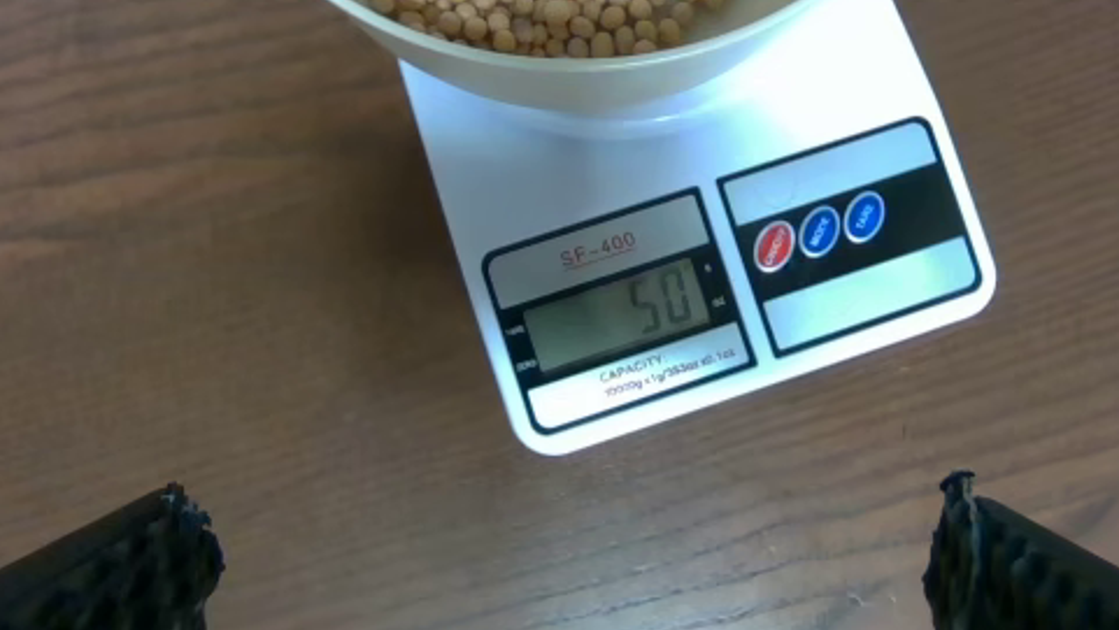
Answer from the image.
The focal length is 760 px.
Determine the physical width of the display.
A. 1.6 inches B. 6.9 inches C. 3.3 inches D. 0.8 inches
D
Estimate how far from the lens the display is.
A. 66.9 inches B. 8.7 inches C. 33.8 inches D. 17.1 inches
B
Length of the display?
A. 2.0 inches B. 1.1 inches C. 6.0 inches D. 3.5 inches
A
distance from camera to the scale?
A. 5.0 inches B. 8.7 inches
B
